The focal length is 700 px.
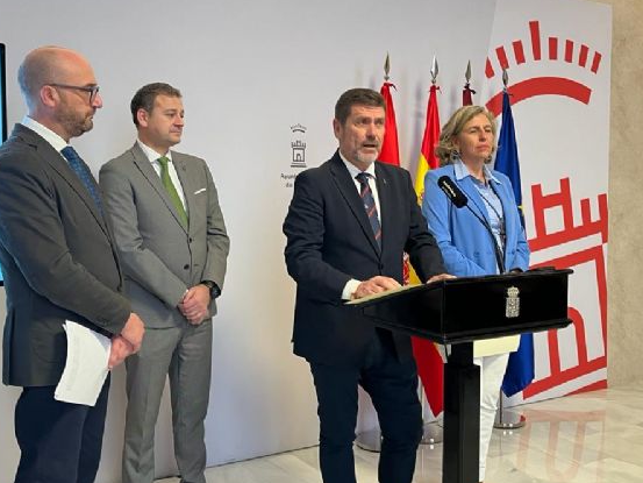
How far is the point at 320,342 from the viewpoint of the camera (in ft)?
8.21

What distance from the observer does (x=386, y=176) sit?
2.68 m

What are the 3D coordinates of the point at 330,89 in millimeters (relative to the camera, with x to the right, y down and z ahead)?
(53, -870, 4004)

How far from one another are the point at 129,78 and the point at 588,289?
359cm

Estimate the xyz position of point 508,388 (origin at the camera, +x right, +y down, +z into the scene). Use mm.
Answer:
(1172, 917, 4414)

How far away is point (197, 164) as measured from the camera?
3.10 m

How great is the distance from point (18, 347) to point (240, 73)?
2173 millimetres

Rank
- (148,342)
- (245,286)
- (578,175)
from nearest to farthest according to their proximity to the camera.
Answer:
(148,342)
(245,286)
(578,175)

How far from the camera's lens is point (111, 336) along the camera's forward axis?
6.69 feet

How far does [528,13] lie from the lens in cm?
478

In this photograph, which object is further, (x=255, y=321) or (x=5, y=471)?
(x=255, y=321)

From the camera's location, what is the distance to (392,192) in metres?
2.65

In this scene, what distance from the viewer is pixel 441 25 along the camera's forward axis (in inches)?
174

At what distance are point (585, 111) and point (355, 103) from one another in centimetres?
316

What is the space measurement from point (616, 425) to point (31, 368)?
3.68 m

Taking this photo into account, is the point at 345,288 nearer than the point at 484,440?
Yes

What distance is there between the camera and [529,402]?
193 inches

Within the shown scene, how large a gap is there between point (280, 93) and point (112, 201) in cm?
137

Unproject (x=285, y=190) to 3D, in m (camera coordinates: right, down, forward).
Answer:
(-0.20, -0.28, 3.86)

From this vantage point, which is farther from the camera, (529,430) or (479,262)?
(529,430)

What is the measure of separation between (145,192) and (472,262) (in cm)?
140

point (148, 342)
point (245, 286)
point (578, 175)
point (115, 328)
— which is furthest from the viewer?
point (578, 175)

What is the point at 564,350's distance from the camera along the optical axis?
200 inches
